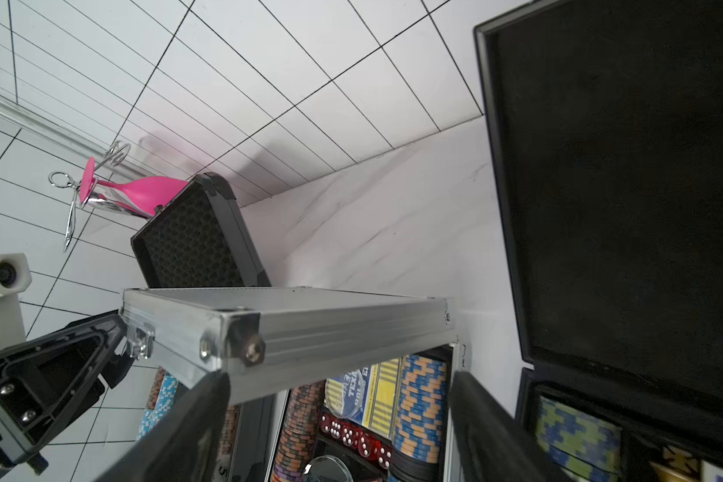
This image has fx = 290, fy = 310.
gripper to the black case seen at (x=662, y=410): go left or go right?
right
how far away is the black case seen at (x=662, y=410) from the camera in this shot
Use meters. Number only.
0.161
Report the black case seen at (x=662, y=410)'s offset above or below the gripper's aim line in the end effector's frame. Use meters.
0.071 down
